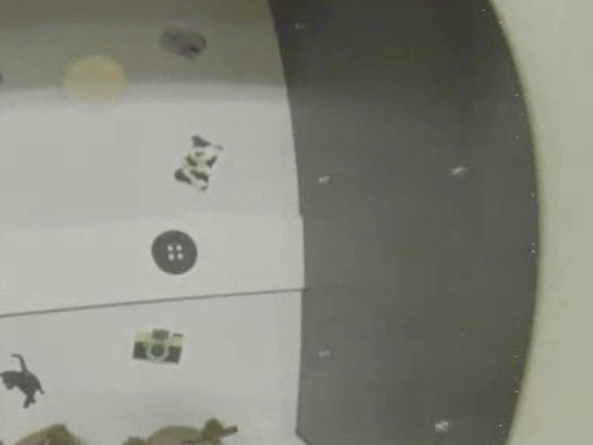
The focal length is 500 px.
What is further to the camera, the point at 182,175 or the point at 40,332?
the point at 182,175

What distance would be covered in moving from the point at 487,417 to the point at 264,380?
0.877 feet

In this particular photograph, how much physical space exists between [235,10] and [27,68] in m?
0.221

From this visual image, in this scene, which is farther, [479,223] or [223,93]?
[223,93]

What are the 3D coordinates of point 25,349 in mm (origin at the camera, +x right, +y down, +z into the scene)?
(-228, 120, 363)

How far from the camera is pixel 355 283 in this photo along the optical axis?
1.244 ft

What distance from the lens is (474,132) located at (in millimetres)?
254

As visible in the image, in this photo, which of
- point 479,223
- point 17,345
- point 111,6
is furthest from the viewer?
point 111,6

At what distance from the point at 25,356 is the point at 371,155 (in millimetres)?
340

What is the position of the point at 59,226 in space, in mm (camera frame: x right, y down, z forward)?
(-197, -2, 388)

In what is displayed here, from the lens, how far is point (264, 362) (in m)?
0.453

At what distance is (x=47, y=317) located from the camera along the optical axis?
0.374 m

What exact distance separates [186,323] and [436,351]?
0.234m

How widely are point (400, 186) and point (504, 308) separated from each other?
12.0cm

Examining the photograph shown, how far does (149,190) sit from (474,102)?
0.952 feet

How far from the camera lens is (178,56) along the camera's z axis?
45.1 cm

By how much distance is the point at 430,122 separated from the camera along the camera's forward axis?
29.0 centimetres

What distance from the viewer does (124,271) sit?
0.406 m

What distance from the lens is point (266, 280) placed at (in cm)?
45.6

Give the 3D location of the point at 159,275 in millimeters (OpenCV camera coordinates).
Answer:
(-118, 53, 418)

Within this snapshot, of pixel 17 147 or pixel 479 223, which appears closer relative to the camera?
pixel 479 223

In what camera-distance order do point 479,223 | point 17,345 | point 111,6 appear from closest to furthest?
point 479,223, point 17,345, point 111,6

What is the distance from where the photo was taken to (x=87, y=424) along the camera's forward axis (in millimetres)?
378
